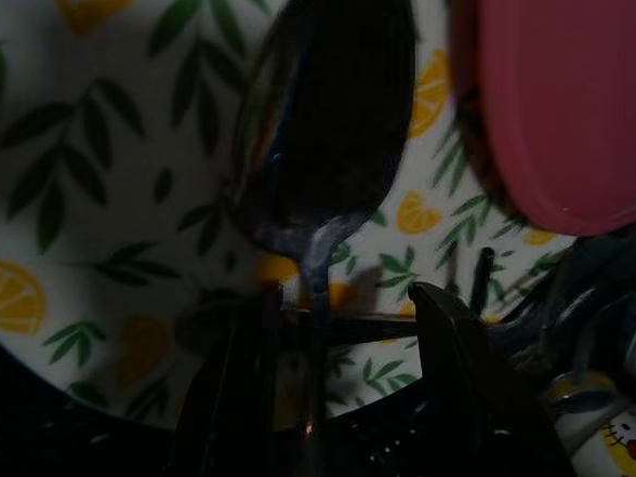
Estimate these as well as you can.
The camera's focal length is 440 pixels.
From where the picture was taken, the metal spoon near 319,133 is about 95 millimetres away.
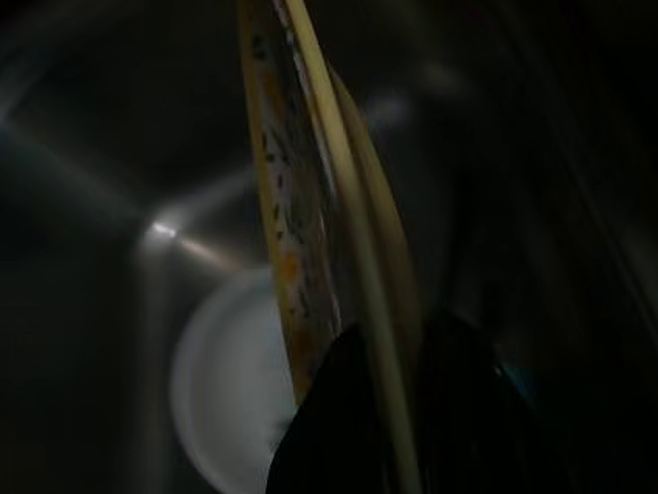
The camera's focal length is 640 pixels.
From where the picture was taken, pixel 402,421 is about 82 millimetres away.
